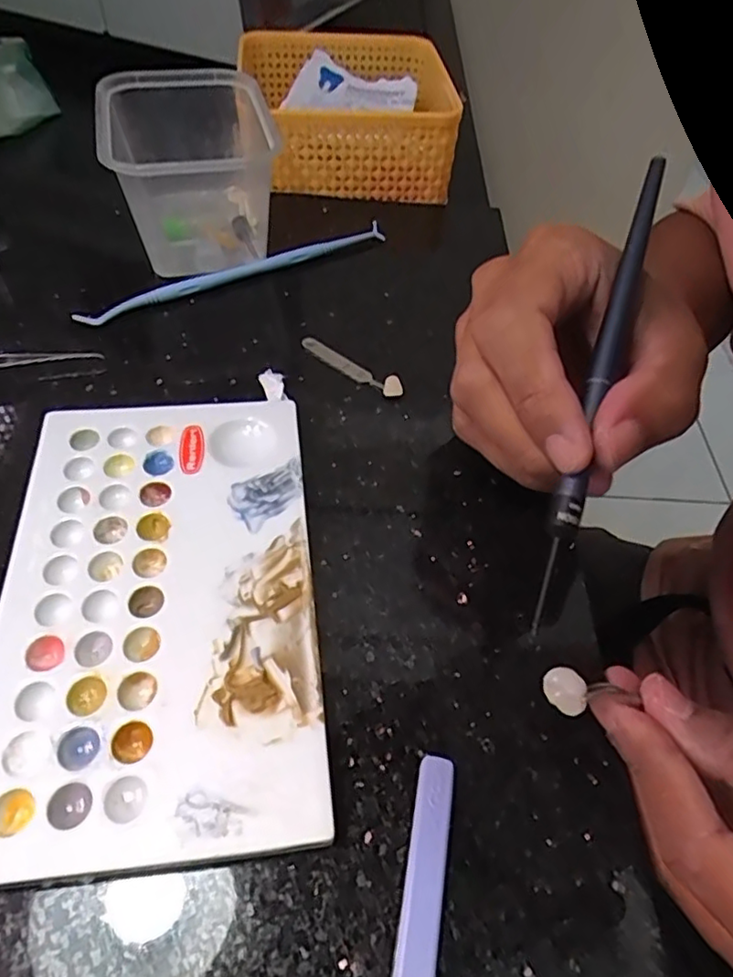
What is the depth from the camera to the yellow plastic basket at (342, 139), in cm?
39.9
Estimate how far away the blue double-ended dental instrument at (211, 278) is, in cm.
30.4
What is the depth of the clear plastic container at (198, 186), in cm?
30.7
